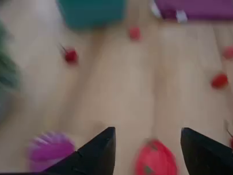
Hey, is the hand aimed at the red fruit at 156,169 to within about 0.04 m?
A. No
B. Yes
A. No
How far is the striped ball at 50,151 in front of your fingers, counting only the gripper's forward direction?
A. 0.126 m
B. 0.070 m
B. 0.070 m
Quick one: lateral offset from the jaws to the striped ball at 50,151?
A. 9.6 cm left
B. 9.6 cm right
A. 9.6 cm left
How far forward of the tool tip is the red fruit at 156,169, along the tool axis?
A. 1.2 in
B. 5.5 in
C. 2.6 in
C. 2.6 in
